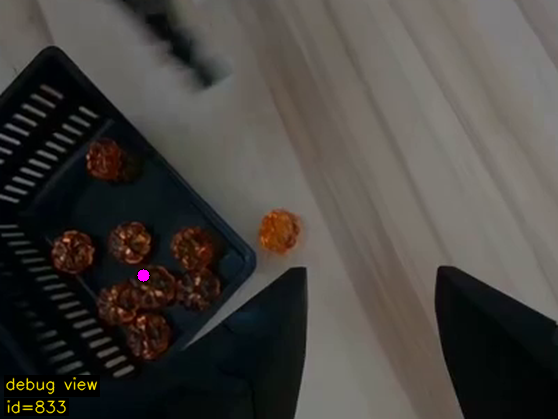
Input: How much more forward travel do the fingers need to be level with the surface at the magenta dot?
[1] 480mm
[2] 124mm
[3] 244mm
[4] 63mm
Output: [2]
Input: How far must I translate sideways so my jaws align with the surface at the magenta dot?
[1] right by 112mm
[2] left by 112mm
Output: [2]
